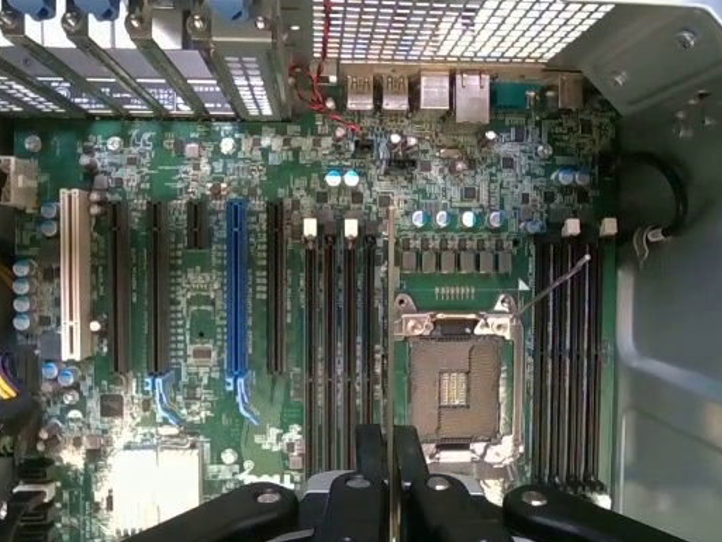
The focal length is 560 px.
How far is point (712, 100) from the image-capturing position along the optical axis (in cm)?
22.2

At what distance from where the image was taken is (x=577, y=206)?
30.6 cm

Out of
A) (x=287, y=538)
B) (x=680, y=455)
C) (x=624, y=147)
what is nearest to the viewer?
(x=287, y=538)

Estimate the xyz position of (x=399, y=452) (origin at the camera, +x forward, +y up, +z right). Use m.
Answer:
(0.131, -0.043, 0.009)

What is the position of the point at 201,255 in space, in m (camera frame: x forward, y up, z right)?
(0.290, 0.008, -0.084)

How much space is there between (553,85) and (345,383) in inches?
7.42

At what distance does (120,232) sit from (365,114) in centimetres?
14.0

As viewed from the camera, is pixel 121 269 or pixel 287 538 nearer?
pixel 287 538

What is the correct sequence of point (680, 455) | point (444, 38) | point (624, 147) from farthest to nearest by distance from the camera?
point (624, 147) > point (680, 455) > point (444, 38)

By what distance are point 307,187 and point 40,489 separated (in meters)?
0.209

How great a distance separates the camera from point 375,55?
251mm

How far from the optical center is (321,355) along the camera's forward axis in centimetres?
29.4

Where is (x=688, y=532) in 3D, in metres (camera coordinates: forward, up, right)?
(0.250, -0.117, 0.147)

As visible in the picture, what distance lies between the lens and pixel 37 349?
278 mm

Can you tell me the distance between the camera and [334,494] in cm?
10.4

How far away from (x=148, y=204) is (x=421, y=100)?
5.74 inches

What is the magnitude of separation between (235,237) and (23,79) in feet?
0.374

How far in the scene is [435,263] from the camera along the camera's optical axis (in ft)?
0.973

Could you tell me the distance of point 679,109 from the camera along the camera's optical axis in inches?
9.37

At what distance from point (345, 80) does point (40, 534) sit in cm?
28.1

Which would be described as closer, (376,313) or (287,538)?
(287,538)

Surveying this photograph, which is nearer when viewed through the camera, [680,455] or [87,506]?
[680,455]

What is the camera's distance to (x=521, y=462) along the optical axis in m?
0.305
